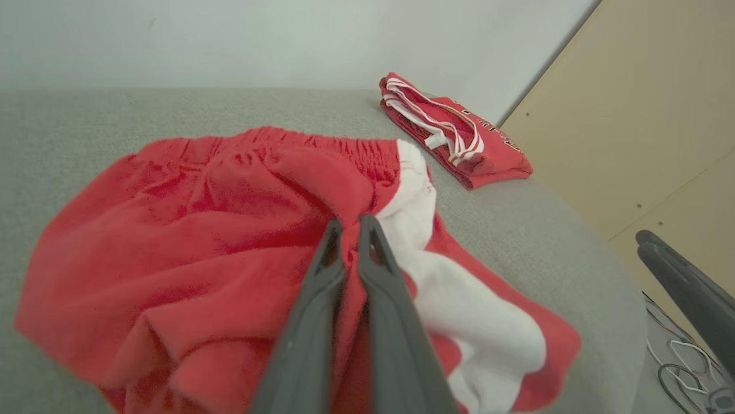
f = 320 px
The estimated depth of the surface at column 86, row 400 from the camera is 11.7 cm.
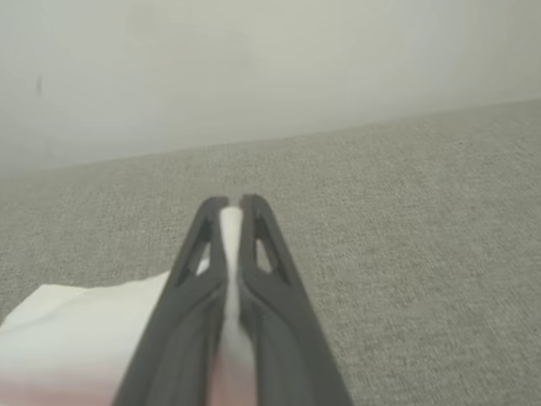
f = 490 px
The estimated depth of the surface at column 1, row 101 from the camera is 41.8 cm.
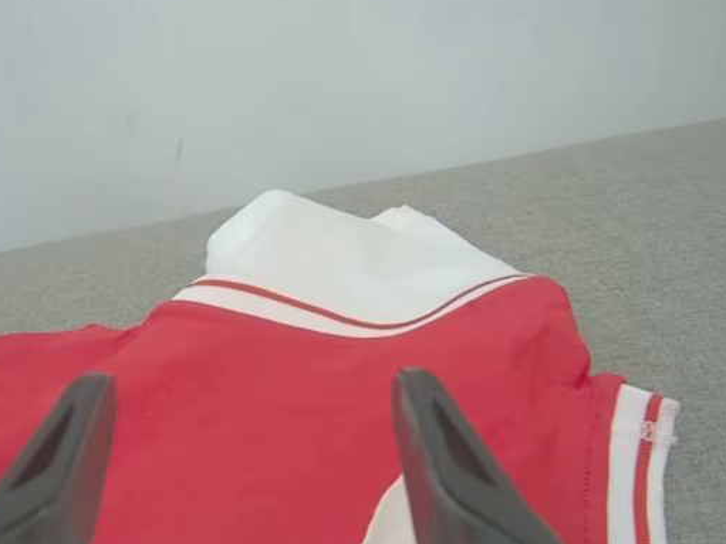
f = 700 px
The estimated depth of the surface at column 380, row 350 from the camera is 26.1 cm.
